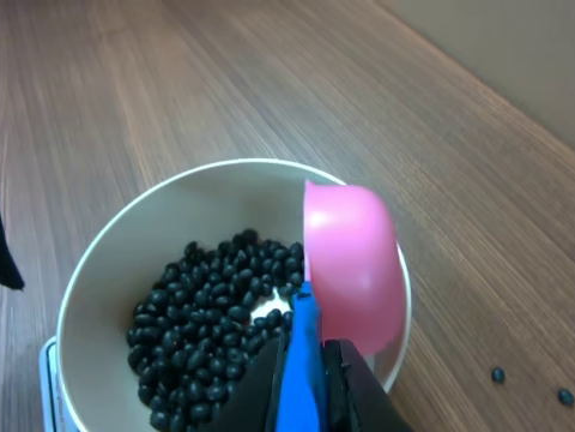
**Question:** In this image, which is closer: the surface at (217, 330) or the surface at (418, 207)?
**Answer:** the surface at (217, 330)

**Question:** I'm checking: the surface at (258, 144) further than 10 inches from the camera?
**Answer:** yes

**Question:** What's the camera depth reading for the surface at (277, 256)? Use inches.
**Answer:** 9.9 inches

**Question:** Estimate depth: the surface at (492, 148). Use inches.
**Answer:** 14.2 inches

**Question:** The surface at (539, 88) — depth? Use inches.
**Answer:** 14.4 inches

